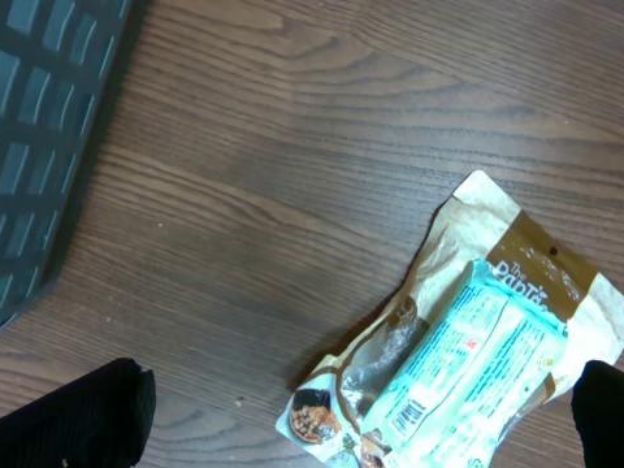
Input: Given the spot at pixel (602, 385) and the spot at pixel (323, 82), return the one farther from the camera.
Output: spot at pixel (323, 82)
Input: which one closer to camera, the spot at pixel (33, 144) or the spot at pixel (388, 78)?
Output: spot at pixel (33, 144)
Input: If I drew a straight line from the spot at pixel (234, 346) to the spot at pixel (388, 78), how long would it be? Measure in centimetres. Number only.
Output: 21.9
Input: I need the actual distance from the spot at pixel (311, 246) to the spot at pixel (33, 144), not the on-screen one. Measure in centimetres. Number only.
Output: 16.8
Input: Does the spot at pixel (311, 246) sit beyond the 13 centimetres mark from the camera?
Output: yes
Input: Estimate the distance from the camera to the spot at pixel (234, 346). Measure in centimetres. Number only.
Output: 30.9
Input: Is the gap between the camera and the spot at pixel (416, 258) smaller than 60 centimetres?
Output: yes
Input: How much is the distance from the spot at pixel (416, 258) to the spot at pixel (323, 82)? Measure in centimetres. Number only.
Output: 13.9
